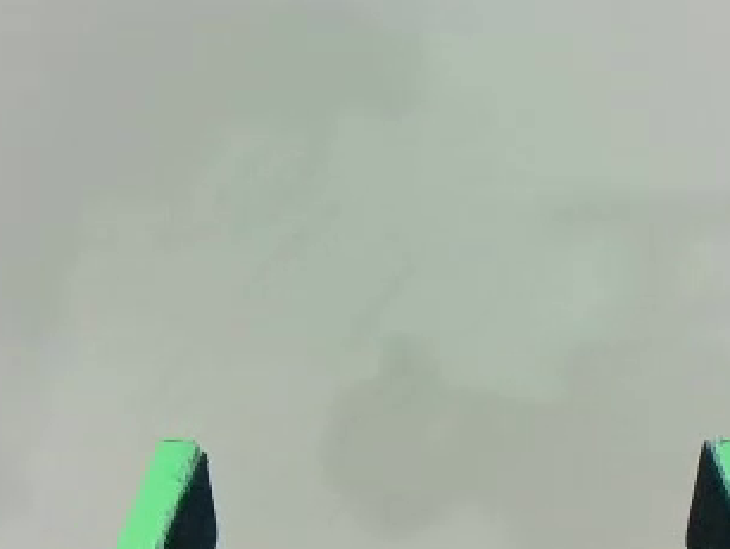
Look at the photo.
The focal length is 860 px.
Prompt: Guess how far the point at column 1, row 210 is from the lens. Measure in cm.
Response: 27.0 cm

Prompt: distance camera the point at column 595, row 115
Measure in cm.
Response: 30.5 cm

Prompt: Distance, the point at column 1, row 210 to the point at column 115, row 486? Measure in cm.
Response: 9.8 cm

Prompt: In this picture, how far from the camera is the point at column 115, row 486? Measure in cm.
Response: 26.7 cm

